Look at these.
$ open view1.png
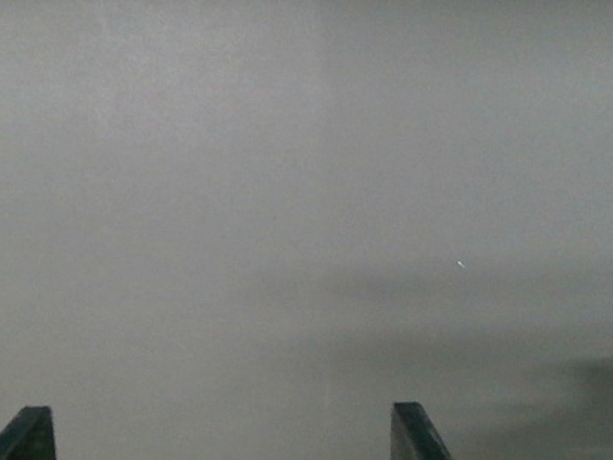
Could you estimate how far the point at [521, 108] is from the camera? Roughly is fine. 57 cm
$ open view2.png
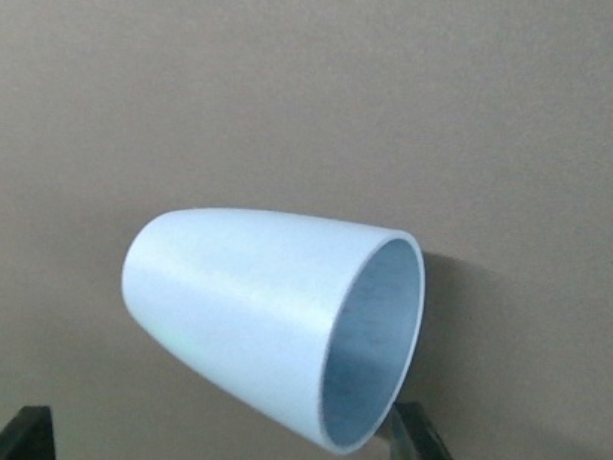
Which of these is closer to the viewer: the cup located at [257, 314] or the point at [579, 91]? The cup located at [257, 314]
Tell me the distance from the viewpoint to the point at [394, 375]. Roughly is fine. 22 cm
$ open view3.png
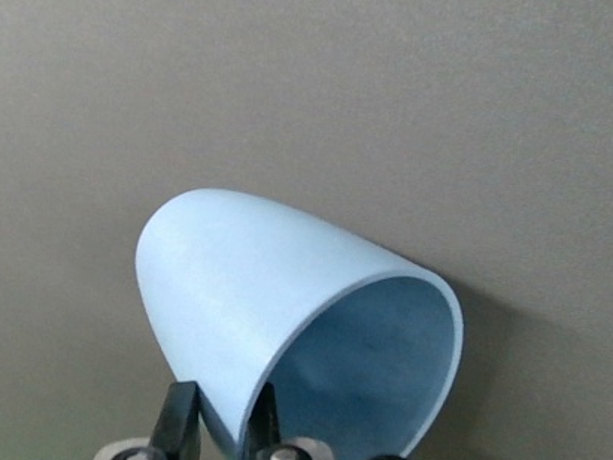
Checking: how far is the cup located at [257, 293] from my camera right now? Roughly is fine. 15 cm
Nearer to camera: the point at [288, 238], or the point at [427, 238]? The point at [288, 238]
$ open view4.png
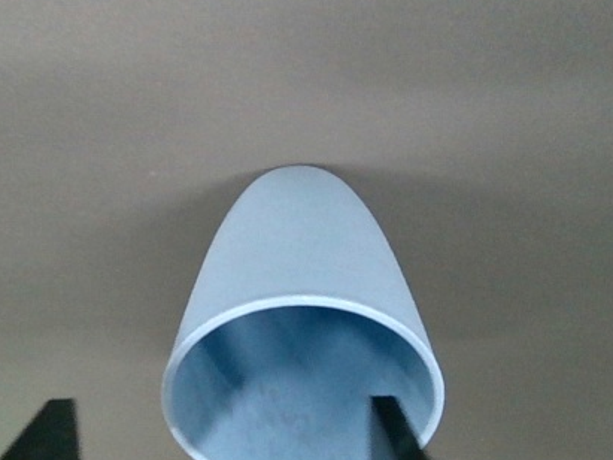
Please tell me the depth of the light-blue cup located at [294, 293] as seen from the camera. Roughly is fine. 14 cm
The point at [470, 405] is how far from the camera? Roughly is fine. 31 cm
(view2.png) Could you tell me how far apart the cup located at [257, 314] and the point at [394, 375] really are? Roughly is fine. 7 cm
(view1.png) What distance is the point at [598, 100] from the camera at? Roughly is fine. 57 cm
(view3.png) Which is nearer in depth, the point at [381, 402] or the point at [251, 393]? The point at [251, 393]
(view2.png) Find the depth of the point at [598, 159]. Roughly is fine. 20 cm
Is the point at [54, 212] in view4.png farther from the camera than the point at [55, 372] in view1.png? No
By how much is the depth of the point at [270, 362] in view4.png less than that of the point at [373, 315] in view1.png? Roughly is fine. 39 cm
